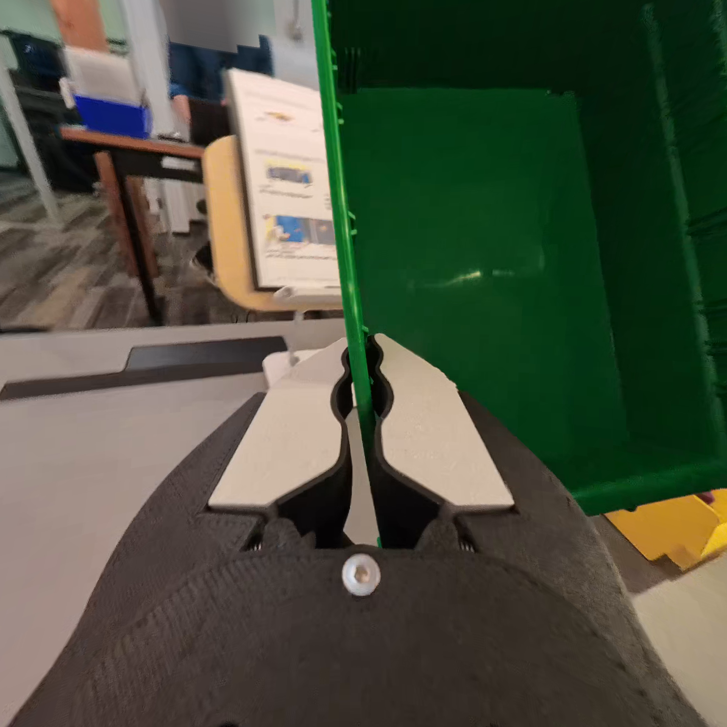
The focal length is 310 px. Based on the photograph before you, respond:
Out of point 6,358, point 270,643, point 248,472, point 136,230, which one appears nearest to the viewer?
point 270,643

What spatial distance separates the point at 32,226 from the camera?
2.956 metres

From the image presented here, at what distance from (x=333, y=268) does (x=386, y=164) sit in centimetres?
21.8

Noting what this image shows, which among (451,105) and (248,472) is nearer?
(248,472)

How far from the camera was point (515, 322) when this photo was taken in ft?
0.665

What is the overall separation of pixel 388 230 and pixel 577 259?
5.22 inches

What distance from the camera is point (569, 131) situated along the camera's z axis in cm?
21.2

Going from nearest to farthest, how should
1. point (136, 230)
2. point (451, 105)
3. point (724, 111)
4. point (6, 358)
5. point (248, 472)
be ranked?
point (248, 472) → point (724, 111) → point (451, 105) → point (6, 358) → point (136, 230)

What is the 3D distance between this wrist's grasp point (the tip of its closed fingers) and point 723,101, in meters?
0.214

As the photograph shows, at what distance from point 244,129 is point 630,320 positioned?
0.479 meters

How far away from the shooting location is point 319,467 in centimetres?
7.1

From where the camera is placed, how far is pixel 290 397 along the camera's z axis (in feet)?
0.302

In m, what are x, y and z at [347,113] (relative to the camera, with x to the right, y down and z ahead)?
(-0.010, -0.158, 0.193)

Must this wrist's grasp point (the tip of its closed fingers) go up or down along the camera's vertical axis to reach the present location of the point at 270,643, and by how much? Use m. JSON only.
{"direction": "down", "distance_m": 0.049}

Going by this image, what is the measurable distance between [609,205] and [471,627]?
0.261m

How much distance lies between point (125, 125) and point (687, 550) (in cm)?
186.3

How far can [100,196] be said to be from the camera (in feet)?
14.274

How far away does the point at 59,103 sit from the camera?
13.202 ft

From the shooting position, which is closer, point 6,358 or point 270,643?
point 270,643

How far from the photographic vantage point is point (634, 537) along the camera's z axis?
345mm

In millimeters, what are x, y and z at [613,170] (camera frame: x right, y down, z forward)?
(163, -126, 199)

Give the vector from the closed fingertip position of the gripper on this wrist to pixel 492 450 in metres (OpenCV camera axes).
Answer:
(0.031, 0.031, -0.068)

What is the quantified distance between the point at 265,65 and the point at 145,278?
138.6 cm

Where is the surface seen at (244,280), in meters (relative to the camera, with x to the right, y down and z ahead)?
(-0.143, -0.099, 0.364)

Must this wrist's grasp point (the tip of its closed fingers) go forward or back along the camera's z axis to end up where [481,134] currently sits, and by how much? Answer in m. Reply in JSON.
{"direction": "forward", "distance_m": 0.062}

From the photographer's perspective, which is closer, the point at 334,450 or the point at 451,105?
the point at 334,450

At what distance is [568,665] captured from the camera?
0.132ft
